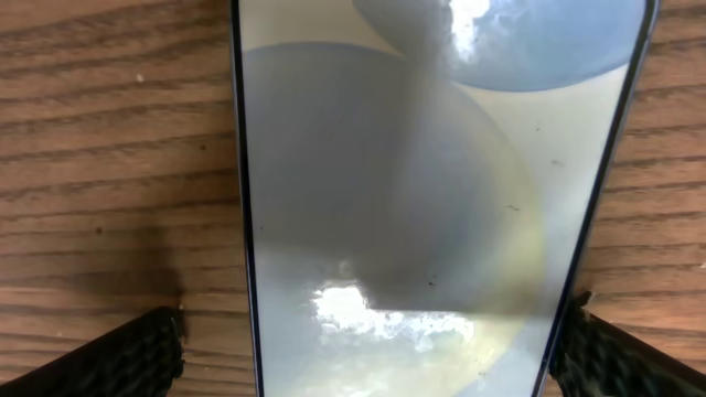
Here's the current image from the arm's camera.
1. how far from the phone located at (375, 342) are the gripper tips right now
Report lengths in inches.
0.3
